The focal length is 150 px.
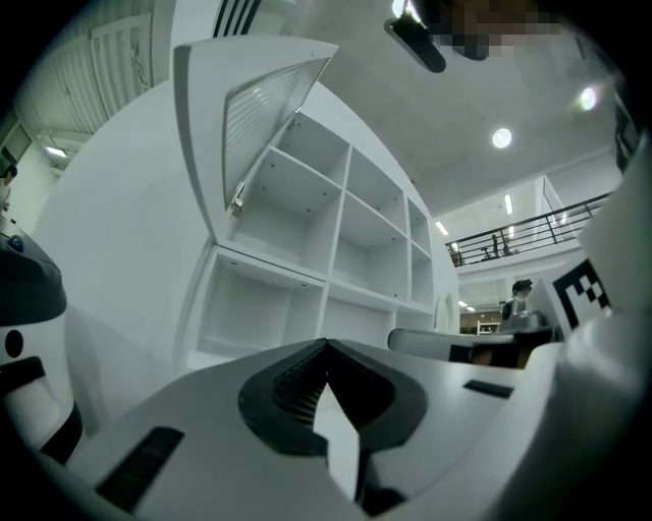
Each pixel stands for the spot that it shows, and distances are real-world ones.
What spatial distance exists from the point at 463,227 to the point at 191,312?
21.636ft

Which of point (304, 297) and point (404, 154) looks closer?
point (304, 297)

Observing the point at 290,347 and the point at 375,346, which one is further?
the point at 375,346

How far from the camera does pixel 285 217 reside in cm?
62.1

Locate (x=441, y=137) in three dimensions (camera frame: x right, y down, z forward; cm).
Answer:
(333.5, -356.8, 301.8)

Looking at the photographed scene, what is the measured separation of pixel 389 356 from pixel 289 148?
873mm

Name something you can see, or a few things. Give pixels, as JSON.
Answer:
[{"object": "cabinet door", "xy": [270, 123]}]

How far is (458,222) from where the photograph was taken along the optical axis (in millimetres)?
4323

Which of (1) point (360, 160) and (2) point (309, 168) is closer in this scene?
(2) point (309, 168)

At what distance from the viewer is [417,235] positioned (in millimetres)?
916

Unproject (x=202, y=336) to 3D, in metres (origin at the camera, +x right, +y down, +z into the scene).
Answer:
(-0.356, 0.215, 0.356)

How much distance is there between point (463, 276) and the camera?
321.7 centimetres

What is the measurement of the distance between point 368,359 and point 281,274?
0.936ft

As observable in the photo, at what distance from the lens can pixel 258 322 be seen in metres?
0.485

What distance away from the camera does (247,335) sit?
0.456 m

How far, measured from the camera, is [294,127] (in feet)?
1.796

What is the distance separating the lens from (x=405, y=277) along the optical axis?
616 millimetres

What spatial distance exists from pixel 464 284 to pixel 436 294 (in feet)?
10.107
